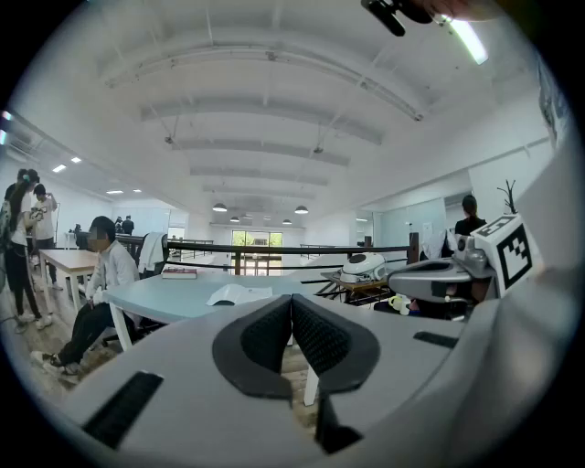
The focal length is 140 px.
The book at 237,295 to the point at 190,143, how far (feet)? Format: JSON
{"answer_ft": 14.9}

Please compute the straight-line distance between the point at 292,281 and the point at 182,154. Report lengths in feet. Format: JSON
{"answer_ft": 17.4}

Please give distance of the point at 343,118 from the point at 254,132. Report lengths in feet. Format: JSON
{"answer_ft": 7.3}

How far into the scene is the book at 237,295, counting from the camera (feet)? Format: JSON
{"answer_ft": 2.3}

which one is more distant the point at 248,110 or the point at 182,154
Format: JSON
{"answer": "point at 182,154"}

How far is the point at 415,251 from the point at 248,110 (feet)? Format: JSON
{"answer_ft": 14.0}

How far from the camera would you say the point at 190,143 is (feet)? Format: JSON
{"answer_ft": 10.0}

Guess how far the point at 254,132 is from the lens. Report lengths in feet. Format: JSON
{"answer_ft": 10.1}

